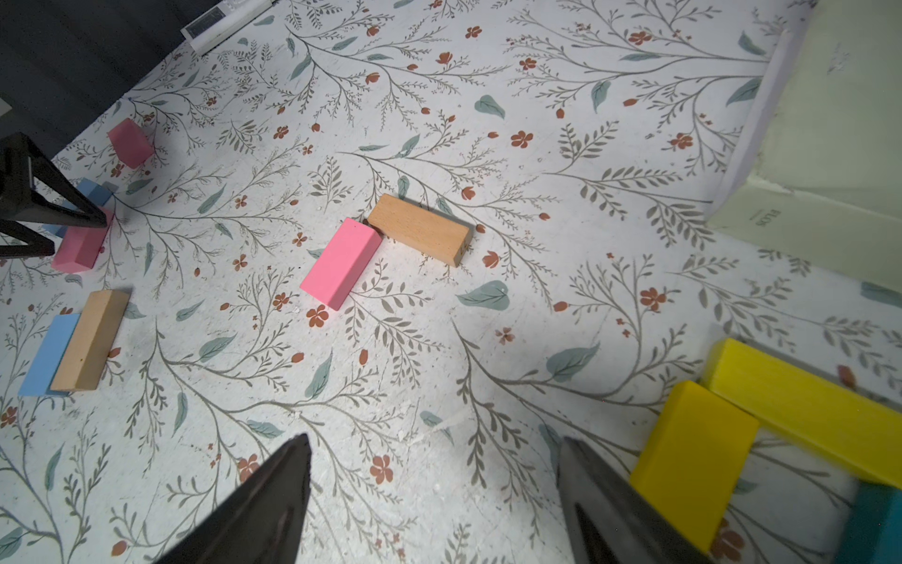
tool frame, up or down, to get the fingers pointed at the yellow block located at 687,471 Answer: down
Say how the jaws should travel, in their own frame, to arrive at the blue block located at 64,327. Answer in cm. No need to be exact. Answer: left by 31 cm, down by 6 cm and forward by 15 cm
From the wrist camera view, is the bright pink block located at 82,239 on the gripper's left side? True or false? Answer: true
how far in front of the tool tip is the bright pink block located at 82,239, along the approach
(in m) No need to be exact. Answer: 0.22 m
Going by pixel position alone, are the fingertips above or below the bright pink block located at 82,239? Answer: below
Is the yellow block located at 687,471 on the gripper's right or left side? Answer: right
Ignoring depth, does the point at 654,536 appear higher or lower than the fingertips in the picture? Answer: lower
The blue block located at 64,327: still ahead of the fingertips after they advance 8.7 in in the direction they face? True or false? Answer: false
